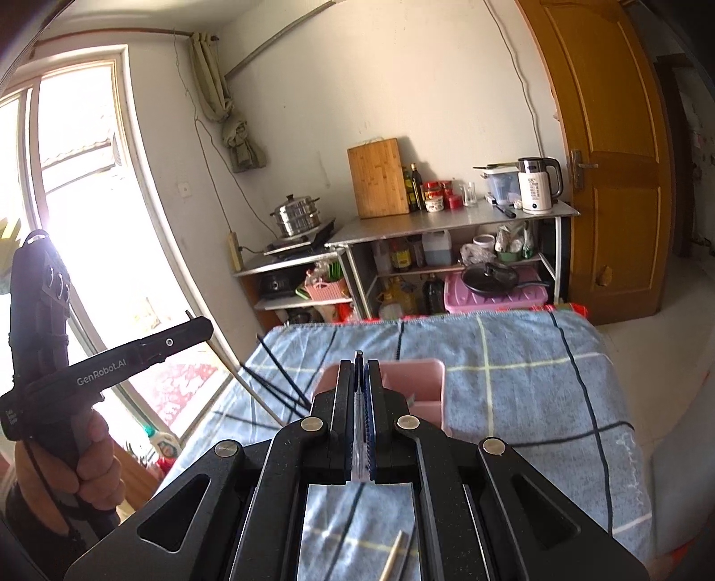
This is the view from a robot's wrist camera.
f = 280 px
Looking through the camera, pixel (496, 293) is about 1183mm away.
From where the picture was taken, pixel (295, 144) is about 1536mm away.
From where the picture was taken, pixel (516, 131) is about 1113mm away.
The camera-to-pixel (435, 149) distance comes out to 1334mm.
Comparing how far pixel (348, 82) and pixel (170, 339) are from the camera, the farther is pixel (348, 82).
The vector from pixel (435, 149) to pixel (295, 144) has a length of 871mm.
